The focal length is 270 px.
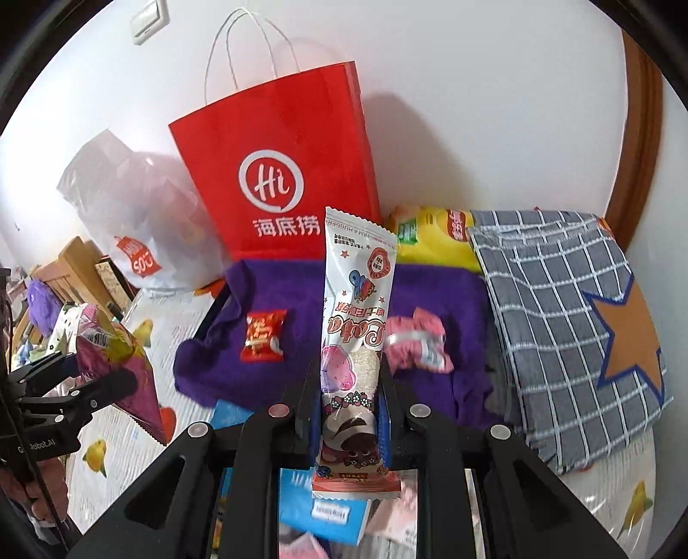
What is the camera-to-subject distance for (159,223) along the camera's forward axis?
305 mm

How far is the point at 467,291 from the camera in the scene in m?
0.286

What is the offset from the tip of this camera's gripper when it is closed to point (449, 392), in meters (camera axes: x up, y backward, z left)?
(-0.060, -0.101, -0.095)

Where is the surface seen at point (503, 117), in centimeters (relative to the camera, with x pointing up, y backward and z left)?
(25.2, -27.0, -22.2)

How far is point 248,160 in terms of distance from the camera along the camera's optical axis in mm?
259

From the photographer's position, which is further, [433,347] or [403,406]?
[433,347]

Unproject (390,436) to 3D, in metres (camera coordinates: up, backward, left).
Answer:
(-0.043, -0.070, -0.012)

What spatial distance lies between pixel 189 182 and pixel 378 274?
1.460ft

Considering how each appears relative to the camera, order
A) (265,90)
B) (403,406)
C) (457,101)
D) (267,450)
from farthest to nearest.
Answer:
(457,101), (265,90), (403,406), (267,450)

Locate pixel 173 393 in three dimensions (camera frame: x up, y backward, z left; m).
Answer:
(-0.136, -0.282, 0.239)

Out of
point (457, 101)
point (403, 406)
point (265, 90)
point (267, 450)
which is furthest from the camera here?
point (457, 101)

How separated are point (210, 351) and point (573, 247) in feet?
1.687

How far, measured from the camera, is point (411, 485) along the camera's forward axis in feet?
0.576

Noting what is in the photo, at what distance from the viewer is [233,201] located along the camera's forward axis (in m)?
0.307

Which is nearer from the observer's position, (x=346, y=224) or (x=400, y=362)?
(x=346, y=224)

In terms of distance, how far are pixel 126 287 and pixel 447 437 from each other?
95.5cm

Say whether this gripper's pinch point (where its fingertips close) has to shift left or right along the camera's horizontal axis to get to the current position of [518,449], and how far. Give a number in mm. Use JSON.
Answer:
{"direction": "right", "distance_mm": 46}

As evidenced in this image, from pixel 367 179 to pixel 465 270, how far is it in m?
0.159

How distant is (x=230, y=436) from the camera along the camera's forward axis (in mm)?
68

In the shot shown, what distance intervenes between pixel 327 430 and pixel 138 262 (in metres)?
0.446

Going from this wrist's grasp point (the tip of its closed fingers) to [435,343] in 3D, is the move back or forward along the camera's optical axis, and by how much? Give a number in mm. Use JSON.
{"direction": "forward", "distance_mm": 110}

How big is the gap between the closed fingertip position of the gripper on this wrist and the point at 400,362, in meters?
0.124

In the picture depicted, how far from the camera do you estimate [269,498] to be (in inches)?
1.73

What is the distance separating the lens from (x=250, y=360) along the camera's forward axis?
0.295 m

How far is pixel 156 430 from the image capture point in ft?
0.417

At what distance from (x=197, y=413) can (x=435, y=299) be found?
0.326m
